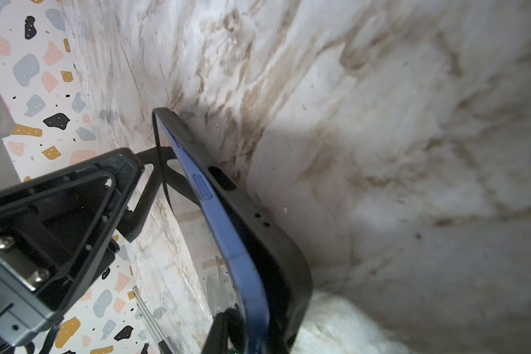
Q: how far are the fingertips from the blue phone at (229, 241) (centimetres)? Don't use digits.
Answer:
four centimetres
